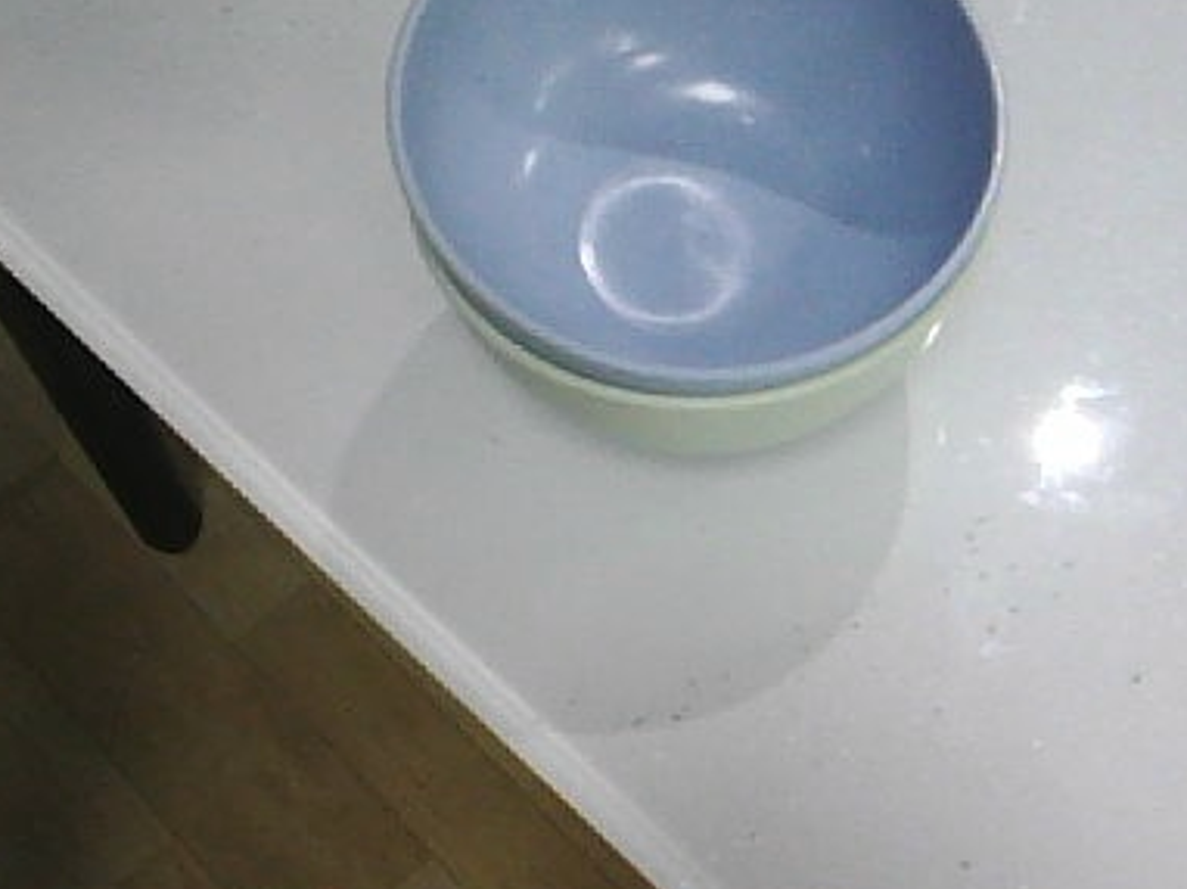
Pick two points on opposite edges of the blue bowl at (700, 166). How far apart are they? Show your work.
Actual span ≈ 13.0 cm
Edges: (399, 167), (999, 167)
Span in the image = 999 - 399 = 600 px
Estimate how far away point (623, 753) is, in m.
0.354
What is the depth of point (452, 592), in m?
0.372
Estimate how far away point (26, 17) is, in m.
0.449
